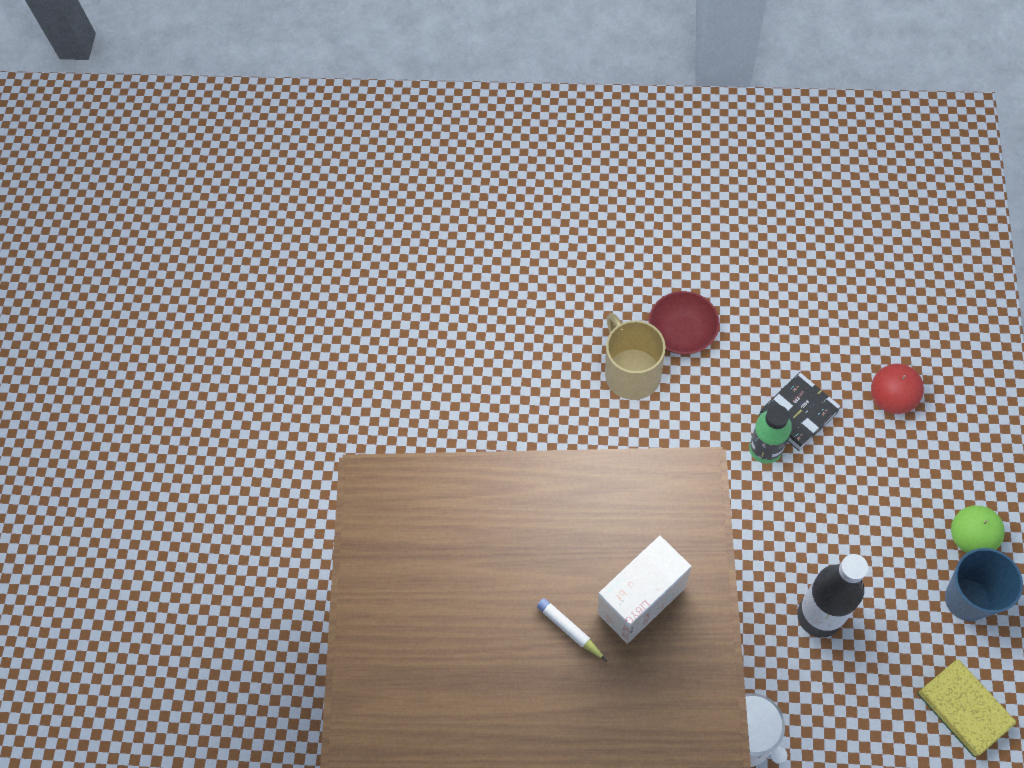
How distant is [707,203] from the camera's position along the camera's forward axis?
1.91 metres

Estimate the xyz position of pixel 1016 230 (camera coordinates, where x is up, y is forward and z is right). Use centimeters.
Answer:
(32.1, 257.1, 105.5)

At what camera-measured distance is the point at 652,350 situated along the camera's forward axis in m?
1.79

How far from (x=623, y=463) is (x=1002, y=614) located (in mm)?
684

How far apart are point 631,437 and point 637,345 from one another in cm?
13.9

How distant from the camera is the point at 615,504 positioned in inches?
48.94

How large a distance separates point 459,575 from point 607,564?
147mm

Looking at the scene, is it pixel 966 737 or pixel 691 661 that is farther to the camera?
pixel 966 737

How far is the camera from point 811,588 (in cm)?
154.1

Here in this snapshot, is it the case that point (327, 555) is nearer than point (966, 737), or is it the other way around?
point (966, 737)

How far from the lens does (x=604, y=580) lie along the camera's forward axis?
3.973 ft

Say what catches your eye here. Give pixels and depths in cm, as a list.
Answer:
- sponge (966, 708): 155.3 cm
- cup (983, 585): 163.4 cm

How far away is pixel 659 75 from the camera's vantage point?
2.79 meters

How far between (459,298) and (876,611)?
29.44 inches

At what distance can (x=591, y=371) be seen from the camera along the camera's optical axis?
180.4cm

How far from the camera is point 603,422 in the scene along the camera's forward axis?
1.77 m

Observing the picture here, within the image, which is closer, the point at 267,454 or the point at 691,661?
the point at 691,661

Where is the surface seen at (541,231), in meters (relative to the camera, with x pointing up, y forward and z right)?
(0.237, 1.908, 0.046)
